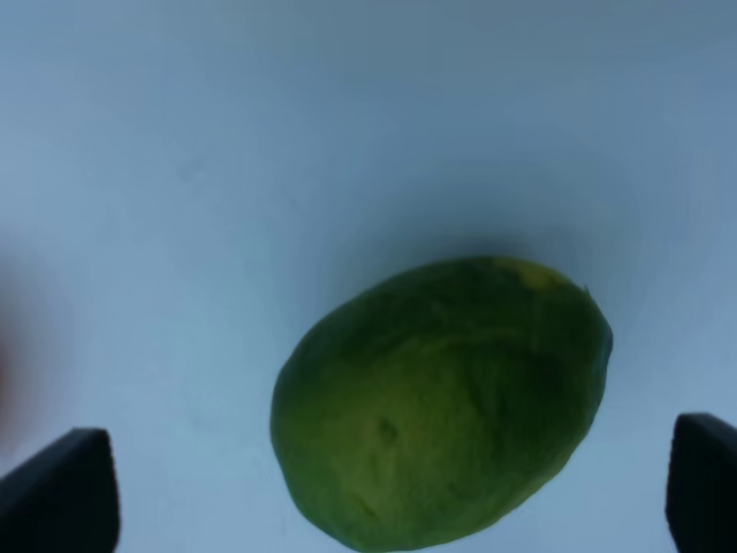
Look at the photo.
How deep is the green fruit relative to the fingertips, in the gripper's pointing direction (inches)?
Approx. 0.8 inches

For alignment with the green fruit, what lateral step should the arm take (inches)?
0.3 inches to the right

